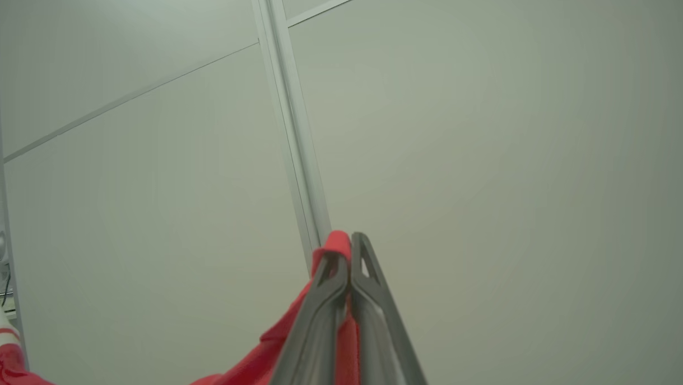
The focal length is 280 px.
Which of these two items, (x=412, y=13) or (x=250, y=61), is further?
(x=250, y=61)

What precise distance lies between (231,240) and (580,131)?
73.5cm

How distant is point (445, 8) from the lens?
56.9 cm

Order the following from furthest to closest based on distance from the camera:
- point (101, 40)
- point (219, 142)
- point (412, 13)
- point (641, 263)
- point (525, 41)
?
point (101, 40), point (219, 142), point (412, 13), point (525, 41), point (641, 263)

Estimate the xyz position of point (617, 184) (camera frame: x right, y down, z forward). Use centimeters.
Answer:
(46.7, -1.4, 45.0)

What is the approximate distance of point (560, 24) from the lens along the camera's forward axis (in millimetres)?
505

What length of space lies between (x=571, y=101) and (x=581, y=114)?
0.028 m

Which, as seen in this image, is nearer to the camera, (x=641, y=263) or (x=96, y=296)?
(x=641, y=263)

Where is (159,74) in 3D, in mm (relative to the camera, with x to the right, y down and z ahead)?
(-500, -324, 775)

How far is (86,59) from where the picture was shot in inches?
34.10

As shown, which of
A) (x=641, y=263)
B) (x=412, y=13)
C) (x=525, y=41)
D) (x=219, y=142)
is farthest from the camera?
(x=219, y=142)

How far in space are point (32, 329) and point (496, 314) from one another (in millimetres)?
1308

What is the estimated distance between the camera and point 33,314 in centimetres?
79.5

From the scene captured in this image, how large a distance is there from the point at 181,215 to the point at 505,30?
82.1 cm

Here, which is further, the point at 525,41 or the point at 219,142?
the point at 219,142

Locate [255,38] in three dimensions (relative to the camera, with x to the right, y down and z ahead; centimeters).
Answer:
(-21.1, -37.4, 69.8)

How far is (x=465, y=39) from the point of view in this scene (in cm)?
55.1

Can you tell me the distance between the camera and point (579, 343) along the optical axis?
0.432m

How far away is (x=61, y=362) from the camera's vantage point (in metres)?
0.741

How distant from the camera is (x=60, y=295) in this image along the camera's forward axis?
774mm

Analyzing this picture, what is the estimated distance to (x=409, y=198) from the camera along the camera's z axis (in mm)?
543

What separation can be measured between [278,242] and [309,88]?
35.2 cm

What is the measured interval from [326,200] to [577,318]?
502mm
